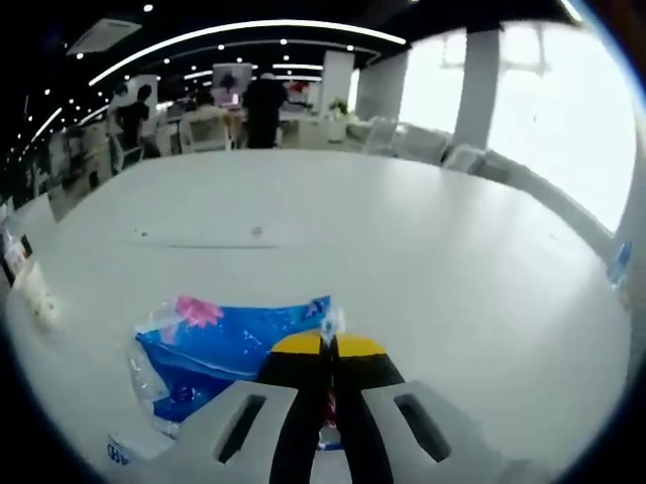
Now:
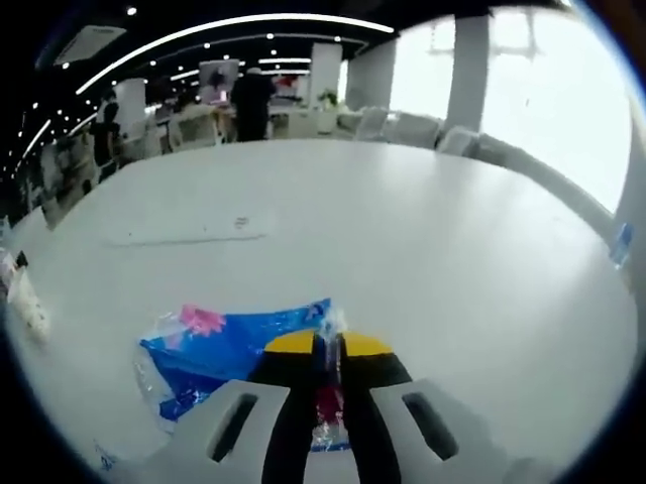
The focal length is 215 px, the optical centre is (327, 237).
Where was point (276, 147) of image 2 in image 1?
[286, 156]
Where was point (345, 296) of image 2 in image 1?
[353, 304]
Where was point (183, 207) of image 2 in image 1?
[196, 209]
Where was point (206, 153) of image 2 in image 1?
[216, 158]
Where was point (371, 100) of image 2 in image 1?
[381, 111]
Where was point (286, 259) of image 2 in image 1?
[298, 267]
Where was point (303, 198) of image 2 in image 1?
[314, 208]
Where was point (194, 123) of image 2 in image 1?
[205, 124]
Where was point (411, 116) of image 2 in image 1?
[419, 129]
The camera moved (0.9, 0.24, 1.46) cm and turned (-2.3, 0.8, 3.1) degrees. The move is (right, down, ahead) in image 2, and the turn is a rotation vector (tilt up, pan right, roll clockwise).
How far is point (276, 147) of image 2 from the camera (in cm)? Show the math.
Same point in image 1: (286, 156)
Lens distortion: too large to triangulate
Depth by eye ≈ 62.8 cm
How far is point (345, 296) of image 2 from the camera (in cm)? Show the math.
Same point in image 1: (353, 304)
Lens distortion: small
With the camera's turn undone = (353, 304) rotated by (2.3, -0.8, -3.1) degrees = (353, 293)
Shift in x = 353 − 345 = 8 px, too small to triangulate
Depth by eye ≈ 18.3 cm
